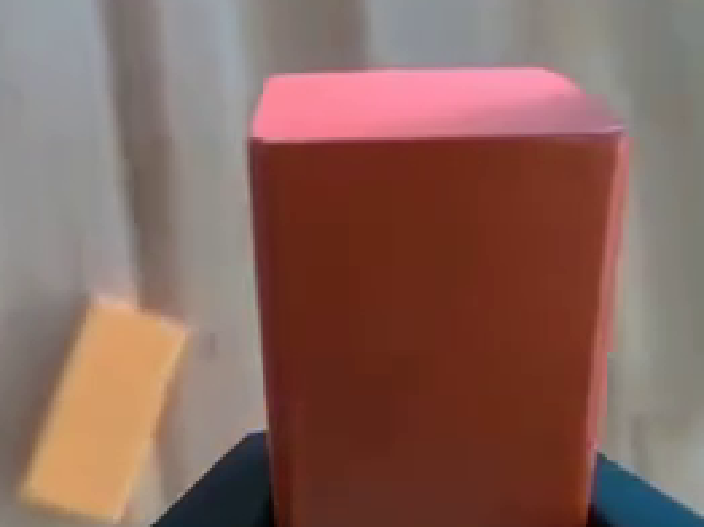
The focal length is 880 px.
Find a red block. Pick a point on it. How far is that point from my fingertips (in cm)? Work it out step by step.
Where the fingertips would meet: pixel (406, 472), depth ≈ 10.9 cm
Red block: pixel (428, 375), depth ≈ 7.4 cm
Ahead = object depth - fingertip depth = 7.4 - 10.9 = -3.5 cm
Right of the fingertips ≈ -0.2 cm
Down from the fingertips ≈ -1.4 cm
Distance = sqrt(ahead^2 + right^2 + down^2) = sqrt((-3.5)^2 + (-0.2)^2 + (-1.4)^2) = 3.8 cm
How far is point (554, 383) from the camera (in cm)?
7.5
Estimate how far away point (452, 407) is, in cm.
7.5
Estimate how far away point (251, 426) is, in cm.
28.3
